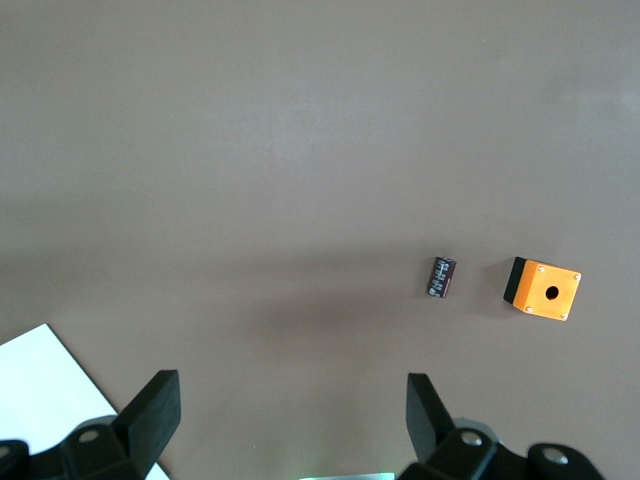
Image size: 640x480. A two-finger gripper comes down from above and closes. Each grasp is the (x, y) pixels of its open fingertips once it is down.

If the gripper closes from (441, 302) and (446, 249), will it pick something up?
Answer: Yes

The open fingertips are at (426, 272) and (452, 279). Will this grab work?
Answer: Yes

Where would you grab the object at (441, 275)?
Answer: [[434, 298], [444, 252]]

